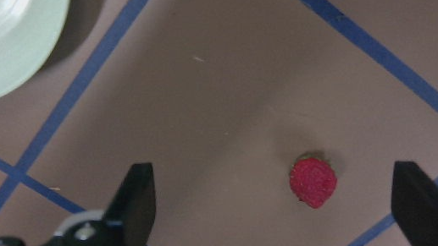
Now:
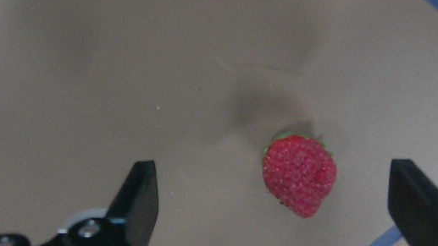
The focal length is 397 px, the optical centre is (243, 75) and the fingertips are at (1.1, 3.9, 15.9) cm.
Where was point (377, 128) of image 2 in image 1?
[366, 156]
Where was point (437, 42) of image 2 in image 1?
[406, 106]
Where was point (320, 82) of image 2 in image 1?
[331, 125]
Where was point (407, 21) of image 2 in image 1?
[388, 92]
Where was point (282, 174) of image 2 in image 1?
[302, 181]
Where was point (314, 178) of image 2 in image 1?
[322, 185]
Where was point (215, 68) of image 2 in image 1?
[266, 112]
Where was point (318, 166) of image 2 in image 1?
[325, 177]
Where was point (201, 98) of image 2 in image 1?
[254, 130]
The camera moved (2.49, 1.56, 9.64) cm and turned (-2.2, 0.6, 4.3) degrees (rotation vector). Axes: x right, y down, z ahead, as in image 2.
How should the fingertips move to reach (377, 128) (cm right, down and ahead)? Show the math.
Match in image 1: (366, 156)
Lens distortion: small
Without the rotation = (366, 156) rotated by (2.2, -0.6, -4.3) degrees = (366, 131)
Disparity in x = 366 - 377 = -11 px
Pixels from centre = 366 - 243 = 123 px
Depth = (focal length · move right - pixels from centre · move ahead) / disparity = (397 · 2.49 - 123 · 9.64) / (-11) = (988.53 - 1185.72) / (-11) = -197.19 / (-11) = 17.9 cm
Right of the camera = (x - centre x) · depth / focal length = (377 - 243) · 17.9 / 397 = 6.0 cm
Down from the camera = (y - centre y) · depth / focal length = (128 - 75) · 17.9 / 397 = 2.4 cm
From the fingertips = (right, down, depth) - fingertips = (6.0, 2.4, 17.9) - (1.1, 3.9, 15.9) = (4.9, -1.5, 2.0) cm
Would closing now pinch that exact spot? no
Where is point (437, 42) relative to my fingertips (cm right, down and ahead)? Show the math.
Match in image 1: (406, 106)
Lens distortion: small
Without the rotation = (406, 106) rotated by (2.2, -0.6, -4.3) degrees = (402, 79)
Disparity in y = 79 - 42 = 37 px
Pixels from centre = 79 - 75 = 4 px
Depth = (focal length · move down - pixels from centre · move ahead) / disparity = (397 · 1.56 - 4 · 9.64) / 37 = (619.32 - 38.56) / 37 = 580.76 / 37 = 15.7 cm
Right of the camera = (x - centre x) · depth / focal length = (437 - 243) · 15.7 / 397 = 7.7 cm
Down from the camera = (y - centre y) · depth / focal length = (42 - 75) · 15.7 / 397 = -1.3 cm
From the fingertips = (right, down, depth) - fingertips = (7.7, -1.3, 15.7) - (1.1, 3.9, 15.9) = (6.6, -5.2, -0.2) cm
Would closing now pinch that exact spot? no
